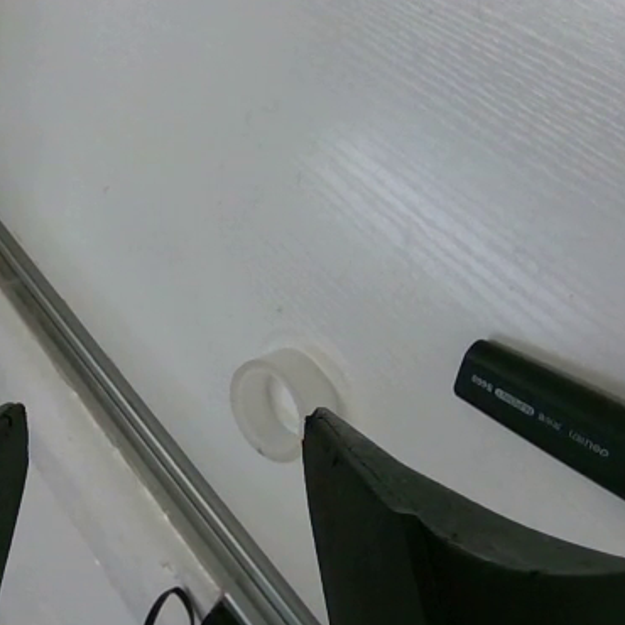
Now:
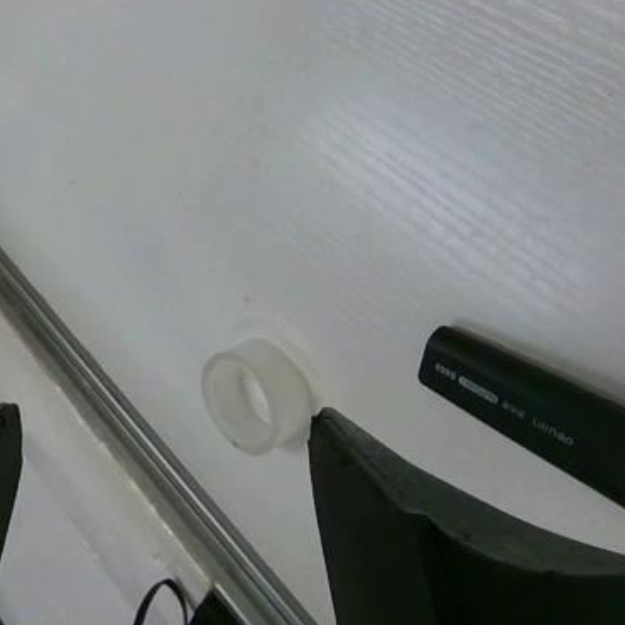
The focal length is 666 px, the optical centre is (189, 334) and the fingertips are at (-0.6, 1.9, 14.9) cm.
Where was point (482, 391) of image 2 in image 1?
[518, 403]
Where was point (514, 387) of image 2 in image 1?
[551, 400]
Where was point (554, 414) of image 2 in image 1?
[591, 427]
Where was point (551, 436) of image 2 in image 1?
[587, 448]
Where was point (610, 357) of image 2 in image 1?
out of view
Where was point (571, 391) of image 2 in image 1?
[608, 405]
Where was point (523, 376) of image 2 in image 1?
[560, 390]
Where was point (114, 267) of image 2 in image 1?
[142, 274]
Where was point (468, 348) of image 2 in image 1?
[506, 362]
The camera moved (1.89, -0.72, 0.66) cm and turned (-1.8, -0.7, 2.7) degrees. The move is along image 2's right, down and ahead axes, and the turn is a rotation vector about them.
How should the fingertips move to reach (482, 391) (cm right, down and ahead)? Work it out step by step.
In image 1: (518, 403)
Lens distortion: small
Without the rotation = (518, 403) rotated by (1.8, 0.7, -2.7) degrees = (530, 366)
Disparity in x = 530 - 482 = 48 px
Pixels from centre = 530 - 189 = 341 px
Depth = (focal length * move right - pixels from centre * move ahead) / disparity = (666 * 1.89 - 341 * 0.66) / 48 = (1258.74 - 225.06) / 48 = 1033.68 / 48 = 21.5 cm
Right of the camera = (x - centre x) * depth / focal length = (482 - 189) * 21.5 / 666 = 9.5 cm
Down from the camera = (y - centre y) * depth / focal length = (391 - 334) * 21.5 / 666 = 1.8 cm
From the fingertips = (right, down, depth) - fingertips = (9.5, 1.8, 21.5) - (-0.6, 1.9, 14.9) = (10.1, -0.1, 6.6) cm
Between the fingers? no
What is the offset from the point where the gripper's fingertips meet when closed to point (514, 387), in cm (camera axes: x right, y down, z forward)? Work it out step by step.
In image 1: (551, 400)
Lens distortion: small
Without the rotation = (551, 400) rotated by (1.8, 0.7, -2.7) degrees = (563, 362)
Disparity in x = 563 - 514 = 49 px
Pixels from centre = 563 - 189 = 374 px
Depth = (focal length * move right - pixels from centre * move ahead) / disparity = (666 * 1.89 - 374 * 0.66) / 49 = (1258.74 - 246.84) / 49 = 1011.9 / 49 = 20.7 cm
Right of the camera: about 10.2 cm
Down from the camera: about 1.7 cm
From the fingertips = (right, down, depth) - fingertips = (10.2, 1.7, 20.7) - (-0.6, 1.9, 14.9) = (10.8, -0.2, 5.8) cm
Between the fingers? no
